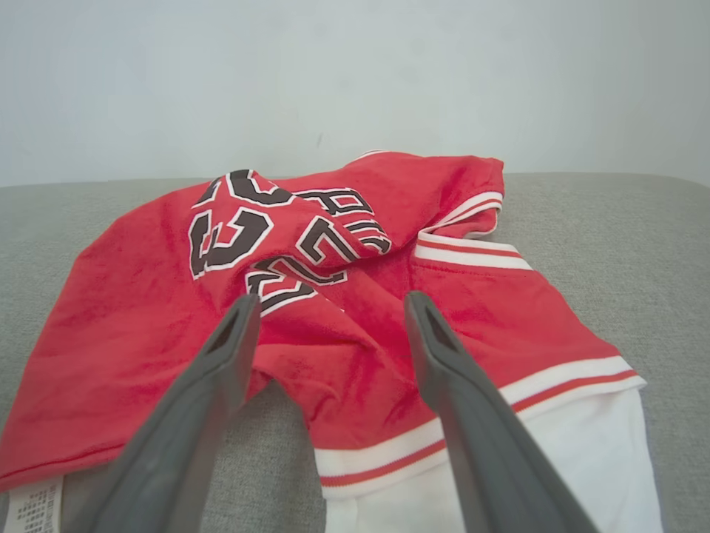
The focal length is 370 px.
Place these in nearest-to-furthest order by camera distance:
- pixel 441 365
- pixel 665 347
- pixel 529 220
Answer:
pixel 441 365, pixel 665 347, pixel 529 220

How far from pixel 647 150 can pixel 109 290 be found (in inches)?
26.72

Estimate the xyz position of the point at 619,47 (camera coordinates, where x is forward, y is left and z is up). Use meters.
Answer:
(0.475, -0.339, 0.280)

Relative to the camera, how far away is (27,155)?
666 millimetres

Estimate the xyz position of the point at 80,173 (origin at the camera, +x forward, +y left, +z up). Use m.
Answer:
(0.670, 0.514, 0.175)

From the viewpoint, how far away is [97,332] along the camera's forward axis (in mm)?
204

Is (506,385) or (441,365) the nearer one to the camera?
(441,365)

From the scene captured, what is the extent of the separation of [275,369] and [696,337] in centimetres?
22.5

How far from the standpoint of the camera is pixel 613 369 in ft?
0.557

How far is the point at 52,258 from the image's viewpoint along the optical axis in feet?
0.946

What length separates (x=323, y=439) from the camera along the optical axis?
149 millimetres

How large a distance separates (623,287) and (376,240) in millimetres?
159

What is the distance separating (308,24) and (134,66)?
0.282 meters

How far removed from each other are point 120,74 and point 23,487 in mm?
624

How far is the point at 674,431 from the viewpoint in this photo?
152 mm

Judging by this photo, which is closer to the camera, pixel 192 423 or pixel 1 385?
pixel 192 423

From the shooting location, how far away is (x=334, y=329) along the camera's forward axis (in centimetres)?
17.2

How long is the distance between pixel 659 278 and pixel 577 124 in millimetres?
378

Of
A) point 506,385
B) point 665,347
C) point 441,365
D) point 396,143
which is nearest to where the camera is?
point 441,365

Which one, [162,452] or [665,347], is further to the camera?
[665,347]

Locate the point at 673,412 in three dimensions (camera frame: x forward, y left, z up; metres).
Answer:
(0.159, -0.147, -0.067)

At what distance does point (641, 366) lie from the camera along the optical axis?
7.05 inches

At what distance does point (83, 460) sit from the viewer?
0.144 m
